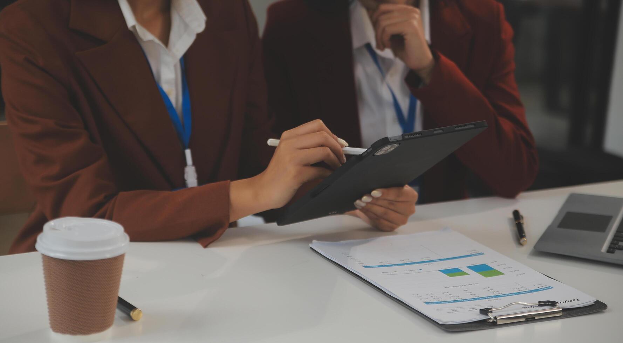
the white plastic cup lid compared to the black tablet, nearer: the white plastic cup lid
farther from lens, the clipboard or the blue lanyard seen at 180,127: the blue lanyard
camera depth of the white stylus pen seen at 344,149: 110 centimeters
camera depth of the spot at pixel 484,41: 154 centimeters
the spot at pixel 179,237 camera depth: 113 centimeters
